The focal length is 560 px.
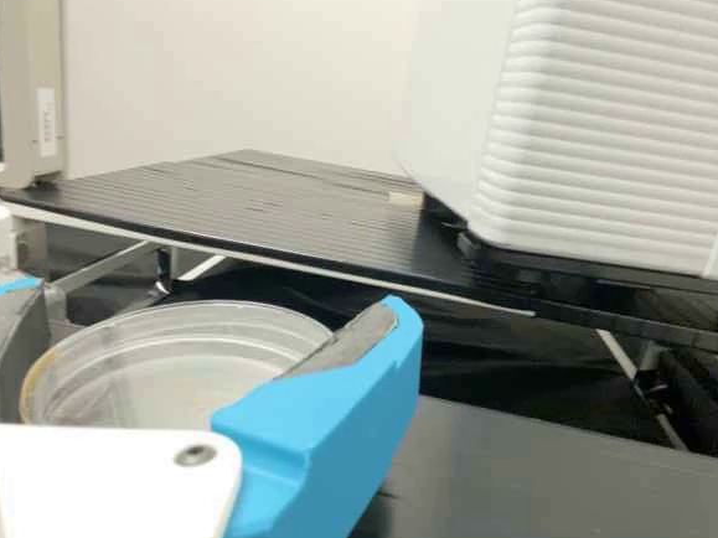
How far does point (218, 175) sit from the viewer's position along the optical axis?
2.187 feet

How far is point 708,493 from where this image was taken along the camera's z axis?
17.6 cm

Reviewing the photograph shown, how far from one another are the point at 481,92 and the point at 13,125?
1.149ft

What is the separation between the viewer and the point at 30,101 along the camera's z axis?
1.401 feet

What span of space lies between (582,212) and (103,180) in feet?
1.424

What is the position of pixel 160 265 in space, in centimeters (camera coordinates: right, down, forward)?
(-24.8, -0.4, 70.7)

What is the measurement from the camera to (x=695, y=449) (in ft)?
1.680

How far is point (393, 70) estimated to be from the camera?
3.179 feet

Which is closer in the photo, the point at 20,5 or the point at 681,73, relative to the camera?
the point at 681,73

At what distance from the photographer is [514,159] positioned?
29.4 centimetres

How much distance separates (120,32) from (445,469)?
1.072 meters

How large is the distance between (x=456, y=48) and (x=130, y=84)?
809mm

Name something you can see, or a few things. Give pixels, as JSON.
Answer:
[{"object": "dish", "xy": [180, 358]}]

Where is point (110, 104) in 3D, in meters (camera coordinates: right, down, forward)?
(-0.462, -0.307, 1.053)

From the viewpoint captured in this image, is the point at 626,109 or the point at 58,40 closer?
the point at 626,109

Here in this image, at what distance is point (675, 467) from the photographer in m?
0.188

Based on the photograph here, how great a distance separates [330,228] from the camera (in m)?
0.483

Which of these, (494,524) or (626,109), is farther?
(626,109)
